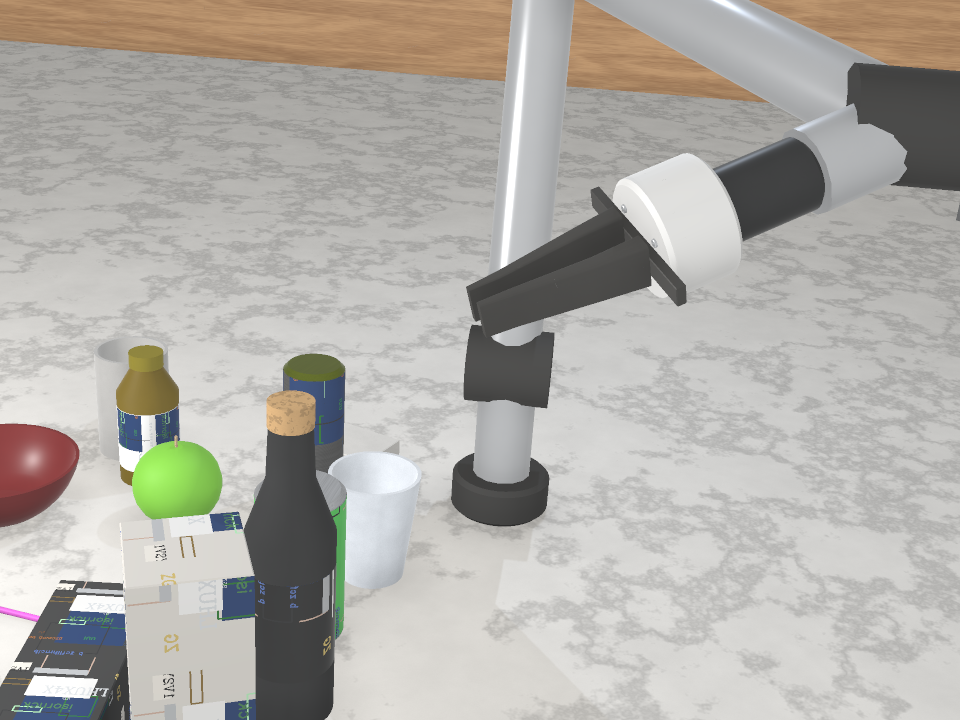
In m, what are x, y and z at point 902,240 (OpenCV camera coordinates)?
(0.685, -0.194, 2.009)

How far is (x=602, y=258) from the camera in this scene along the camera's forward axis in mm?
655

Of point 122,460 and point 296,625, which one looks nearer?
point 296,625

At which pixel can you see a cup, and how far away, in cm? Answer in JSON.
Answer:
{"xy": [377, 515], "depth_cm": 95.6}

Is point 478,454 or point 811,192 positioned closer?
point 811,192

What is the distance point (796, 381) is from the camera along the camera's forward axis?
1.440 meters

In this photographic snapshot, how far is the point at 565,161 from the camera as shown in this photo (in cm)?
236.0

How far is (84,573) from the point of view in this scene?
98.6 cm

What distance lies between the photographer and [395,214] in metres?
1.962

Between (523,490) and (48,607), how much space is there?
417 millimetres

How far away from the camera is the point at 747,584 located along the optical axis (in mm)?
1033

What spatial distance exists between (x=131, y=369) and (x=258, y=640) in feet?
1.221

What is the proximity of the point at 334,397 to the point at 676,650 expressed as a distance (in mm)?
351

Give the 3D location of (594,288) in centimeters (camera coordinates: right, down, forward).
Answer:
(6.1, -3.8, 66.2)

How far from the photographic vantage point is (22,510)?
1.011 meters

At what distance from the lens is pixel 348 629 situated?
939 millimetres

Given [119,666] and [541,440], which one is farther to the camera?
[541,440]

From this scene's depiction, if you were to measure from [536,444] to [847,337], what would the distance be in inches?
21.44
